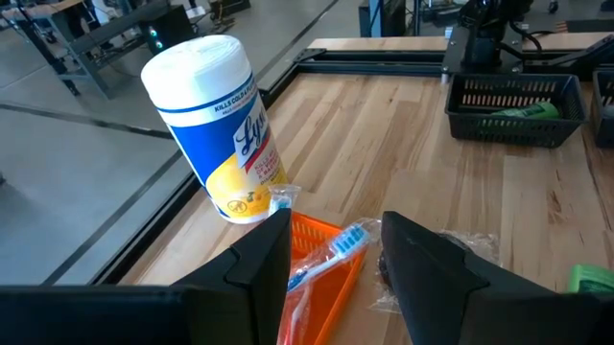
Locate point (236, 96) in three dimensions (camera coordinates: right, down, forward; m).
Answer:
(-0.070, -0.076, 0.300)

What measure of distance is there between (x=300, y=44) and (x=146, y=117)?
156.9 centimetres

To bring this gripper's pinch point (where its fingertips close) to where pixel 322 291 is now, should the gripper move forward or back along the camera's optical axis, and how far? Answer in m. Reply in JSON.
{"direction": "forward", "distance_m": 0.210}

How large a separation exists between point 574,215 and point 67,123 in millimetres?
3447

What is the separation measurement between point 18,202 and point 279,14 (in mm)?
3287

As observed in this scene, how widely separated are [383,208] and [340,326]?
151 millimetres

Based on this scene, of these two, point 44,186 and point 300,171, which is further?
point 44,186

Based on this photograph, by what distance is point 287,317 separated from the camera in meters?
0.27

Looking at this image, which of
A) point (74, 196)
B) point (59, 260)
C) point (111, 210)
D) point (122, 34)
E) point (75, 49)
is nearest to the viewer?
point (59, 260)

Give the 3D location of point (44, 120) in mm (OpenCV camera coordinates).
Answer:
(-2473, -511, 2872)

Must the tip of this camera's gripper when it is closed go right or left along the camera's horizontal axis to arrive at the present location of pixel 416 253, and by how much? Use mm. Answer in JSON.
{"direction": "right", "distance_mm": 17}

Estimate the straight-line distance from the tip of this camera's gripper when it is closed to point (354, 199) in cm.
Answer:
30.4

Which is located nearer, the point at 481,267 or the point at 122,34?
the point at 481,267

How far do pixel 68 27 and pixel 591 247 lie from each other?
344.9 centimetres

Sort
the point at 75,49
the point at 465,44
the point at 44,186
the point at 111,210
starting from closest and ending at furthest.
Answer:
1. the point at 465,44
2. the point at 111,210
3. the point at 44,186
4. the point at 75,49

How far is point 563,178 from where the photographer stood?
1.203 ft

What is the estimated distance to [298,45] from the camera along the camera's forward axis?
3.02 metres

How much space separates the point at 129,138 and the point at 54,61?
138.6 cm

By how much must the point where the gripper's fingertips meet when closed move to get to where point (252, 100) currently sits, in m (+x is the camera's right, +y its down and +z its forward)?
(-0.068, -0.096, 0.211)

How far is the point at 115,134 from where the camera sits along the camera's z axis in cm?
241.7

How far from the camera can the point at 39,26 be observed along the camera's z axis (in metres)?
2.75

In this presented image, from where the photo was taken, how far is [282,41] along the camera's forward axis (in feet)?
10.45

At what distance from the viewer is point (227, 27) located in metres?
3.96

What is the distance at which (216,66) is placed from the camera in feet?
0.92

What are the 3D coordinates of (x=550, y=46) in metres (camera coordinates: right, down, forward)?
(0.427, -0.227, 0.543)

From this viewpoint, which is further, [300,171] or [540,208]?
[300,171]

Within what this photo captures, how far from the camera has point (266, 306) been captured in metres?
0.07
